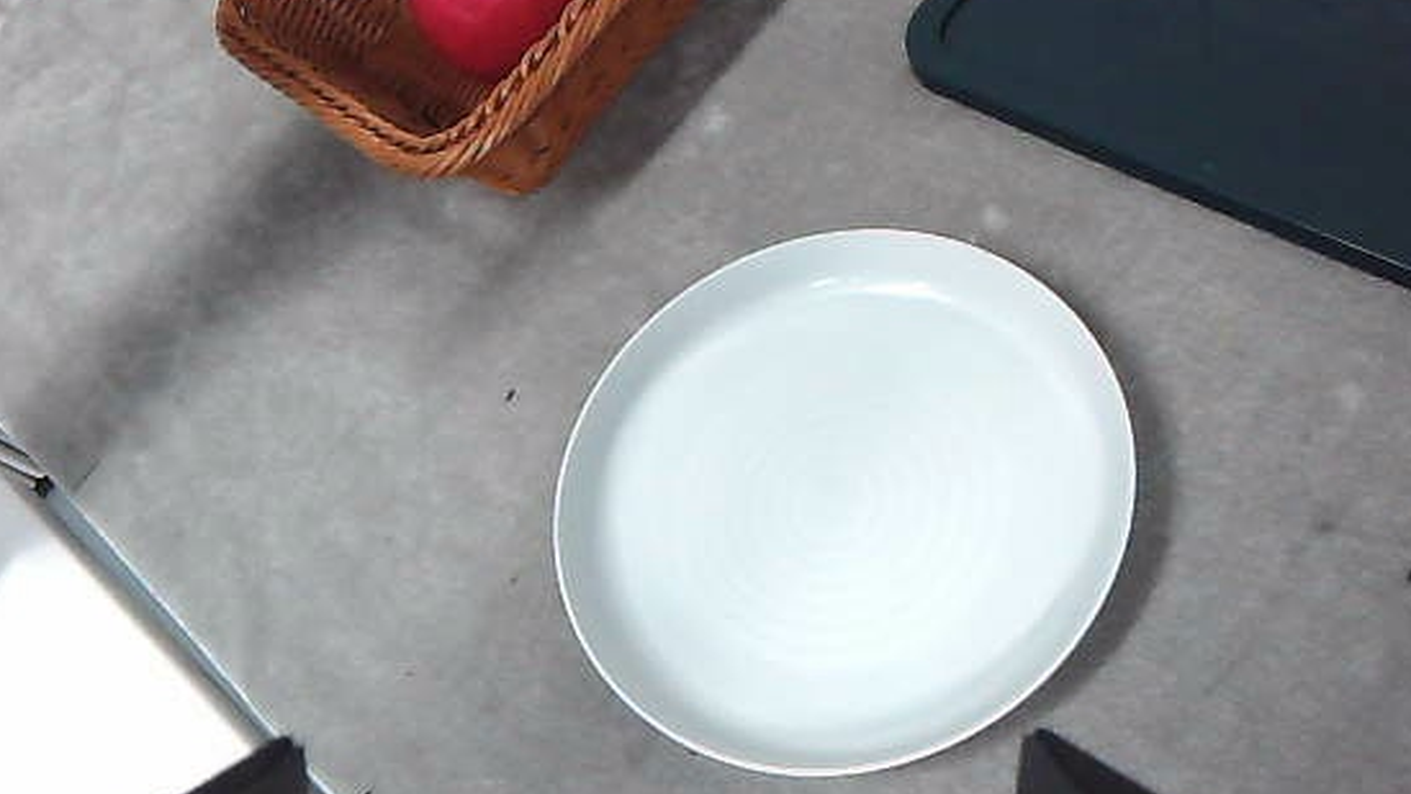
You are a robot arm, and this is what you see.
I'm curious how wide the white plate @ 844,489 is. roughly 18.4 cm
